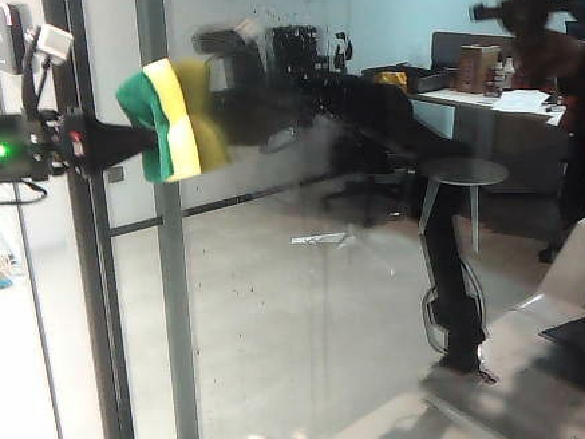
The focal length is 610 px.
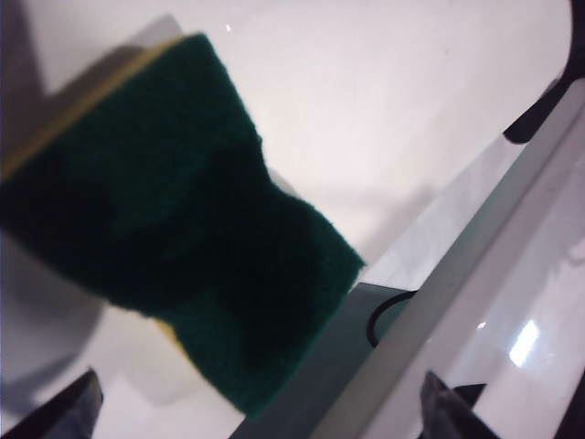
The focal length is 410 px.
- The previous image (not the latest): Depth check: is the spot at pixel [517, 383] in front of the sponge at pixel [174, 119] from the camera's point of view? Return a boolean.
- False
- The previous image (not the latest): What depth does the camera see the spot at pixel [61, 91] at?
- I'd estimate 28.3 inches.
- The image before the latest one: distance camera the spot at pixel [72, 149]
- Somewhere near 20.8 inches.
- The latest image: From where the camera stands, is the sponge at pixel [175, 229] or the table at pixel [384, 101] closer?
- The sponge is the nearer one.
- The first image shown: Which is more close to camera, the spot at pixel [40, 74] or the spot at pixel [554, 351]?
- The spot at pixel [40, 74] sits closer.
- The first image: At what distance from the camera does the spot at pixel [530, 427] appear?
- I'd estimate 38.4 inches.
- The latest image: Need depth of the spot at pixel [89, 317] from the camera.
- Close to 5.2 inches.
